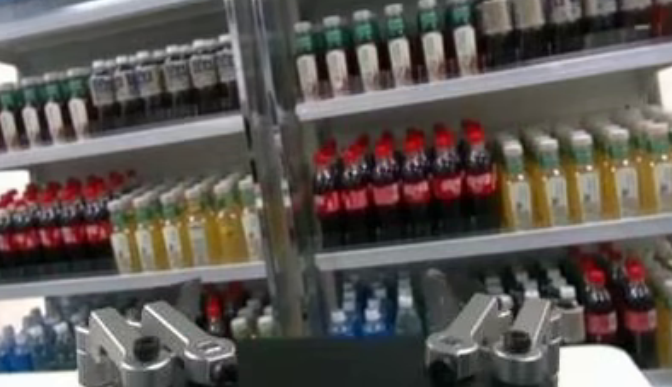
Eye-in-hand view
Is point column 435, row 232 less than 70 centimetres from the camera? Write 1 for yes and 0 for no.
0

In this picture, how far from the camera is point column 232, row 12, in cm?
around 120.0 centimetres

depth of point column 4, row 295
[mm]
around 1492 millimetres

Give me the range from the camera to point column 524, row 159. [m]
around 1.346 metres

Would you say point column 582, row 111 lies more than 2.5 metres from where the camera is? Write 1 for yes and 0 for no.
0

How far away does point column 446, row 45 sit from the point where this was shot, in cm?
around 129.5 centimetres

